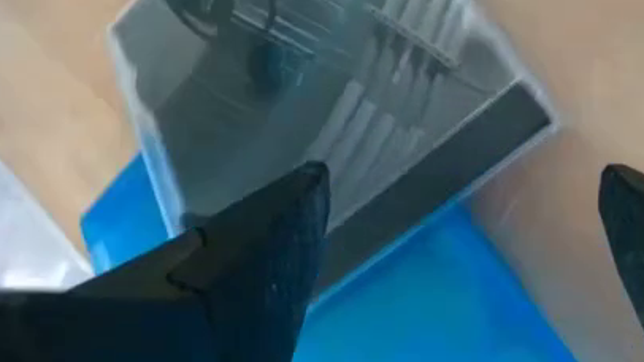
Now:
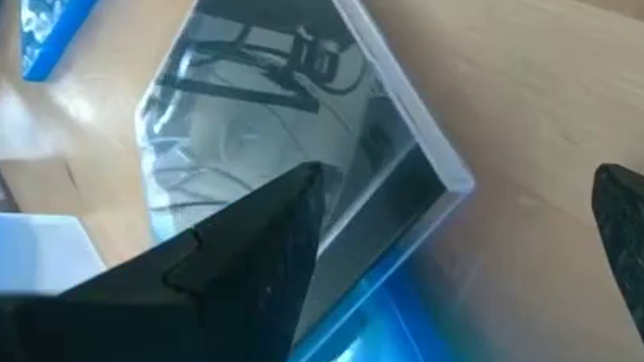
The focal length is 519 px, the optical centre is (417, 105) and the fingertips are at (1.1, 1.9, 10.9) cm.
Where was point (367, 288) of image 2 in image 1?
[426, 220]
